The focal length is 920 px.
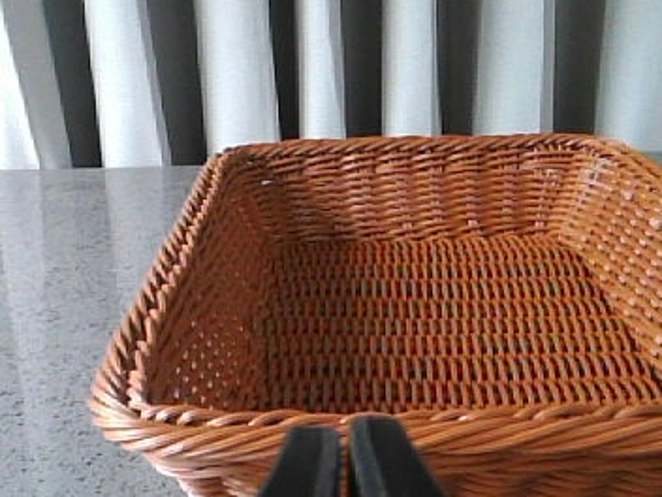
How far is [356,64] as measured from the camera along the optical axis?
2.539 ft

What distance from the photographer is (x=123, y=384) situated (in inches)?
10.87

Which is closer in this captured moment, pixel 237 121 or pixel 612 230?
pixel 612 230

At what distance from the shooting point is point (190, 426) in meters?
0.255

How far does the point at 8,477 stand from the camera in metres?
0.357

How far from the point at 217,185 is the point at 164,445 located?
242 mm

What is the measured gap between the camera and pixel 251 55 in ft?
2.466

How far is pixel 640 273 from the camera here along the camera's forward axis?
17.00 inches

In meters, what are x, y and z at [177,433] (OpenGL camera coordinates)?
(-0.041, -0.050, -0.251)

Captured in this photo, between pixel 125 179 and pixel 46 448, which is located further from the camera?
pixel 125 179

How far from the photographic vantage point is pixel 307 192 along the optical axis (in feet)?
1.808

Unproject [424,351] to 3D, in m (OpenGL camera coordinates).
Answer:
(0.042, -0.047, -0.417)

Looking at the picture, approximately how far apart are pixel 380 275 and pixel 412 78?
302 millimetres

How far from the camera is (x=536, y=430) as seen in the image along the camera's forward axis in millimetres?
244

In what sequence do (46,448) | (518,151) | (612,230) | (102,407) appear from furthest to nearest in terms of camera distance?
(518,151) → (612,230) → (46,448) → (102,407)

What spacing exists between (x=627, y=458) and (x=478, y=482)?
0.043 metres

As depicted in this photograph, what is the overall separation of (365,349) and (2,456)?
0.157 m

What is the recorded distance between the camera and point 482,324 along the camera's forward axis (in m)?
0.440

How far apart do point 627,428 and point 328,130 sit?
55.5 cm

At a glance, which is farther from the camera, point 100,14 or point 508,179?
point 100,14

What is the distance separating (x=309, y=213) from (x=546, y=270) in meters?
0.145

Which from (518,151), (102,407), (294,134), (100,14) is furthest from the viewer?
(294,134)

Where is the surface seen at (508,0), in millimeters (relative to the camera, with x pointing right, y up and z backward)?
(144, 200, -742)
